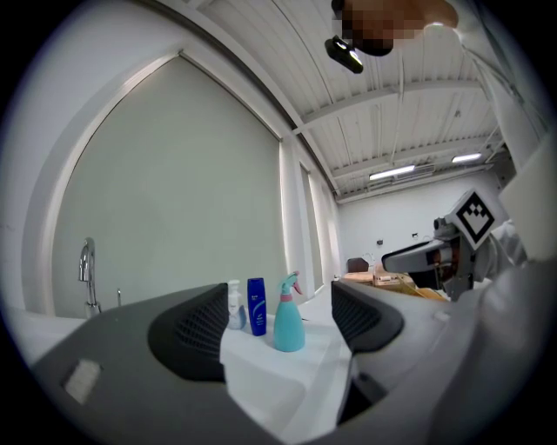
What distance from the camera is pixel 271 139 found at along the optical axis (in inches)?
59.19

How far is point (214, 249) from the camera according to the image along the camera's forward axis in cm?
65.2

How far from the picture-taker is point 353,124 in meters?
1.665

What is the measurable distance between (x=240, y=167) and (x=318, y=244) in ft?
5.315

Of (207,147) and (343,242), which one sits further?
(343,242)

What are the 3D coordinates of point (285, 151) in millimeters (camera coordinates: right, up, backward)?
(85, 898, -1572)

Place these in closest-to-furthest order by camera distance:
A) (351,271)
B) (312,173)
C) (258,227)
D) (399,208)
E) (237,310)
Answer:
(237,310) < (258,227) < (351,271) < (312,173) < (399,208)

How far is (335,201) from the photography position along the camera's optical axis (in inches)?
151.45

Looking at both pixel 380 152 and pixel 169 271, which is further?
pixel 380 152

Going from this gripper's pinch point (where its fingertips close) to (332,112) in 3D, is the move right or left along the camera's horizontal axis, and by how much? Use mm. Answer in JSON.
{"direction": "right", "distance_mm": 684}

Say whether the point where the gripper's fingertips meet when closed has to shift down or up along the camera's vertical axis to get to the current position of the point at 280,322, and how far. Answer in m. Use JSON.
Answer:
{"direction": "down", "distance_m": 0.184}

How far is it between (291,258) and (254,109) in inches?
65.23

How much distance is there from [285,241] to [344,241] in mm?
3137

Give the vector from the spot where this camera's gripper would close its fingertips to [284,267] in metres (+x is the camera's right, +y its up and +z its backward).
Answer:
(0.038, -0.381, -1.086)

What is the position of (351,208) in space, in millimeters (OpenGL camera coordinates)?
(2232, 410, -3778)

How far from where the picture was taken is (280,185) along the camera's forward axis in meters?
1.454

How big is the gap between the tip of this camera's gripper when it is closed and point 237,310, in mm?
365

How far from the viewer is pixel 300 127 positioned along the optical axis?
62.27 inches

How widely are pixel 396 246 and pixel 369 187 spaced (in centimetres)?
184.4

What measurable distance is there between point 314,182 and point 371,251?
106.65 inches

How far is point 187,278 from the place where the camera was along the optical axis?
496 mm

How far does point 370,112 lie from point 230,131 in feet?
6.699

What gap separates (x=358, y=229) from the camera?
357.3cm

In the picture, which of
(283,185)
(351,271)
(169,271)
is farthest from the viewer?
(351,271)

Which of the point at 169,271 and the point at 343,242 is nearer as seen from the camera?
the point at 169,271

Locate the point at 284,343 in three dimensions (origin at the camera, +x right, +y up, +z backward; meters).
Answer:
(0.011, -0.283, -0.237)

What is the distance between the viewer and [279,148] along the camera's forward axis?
1632mm
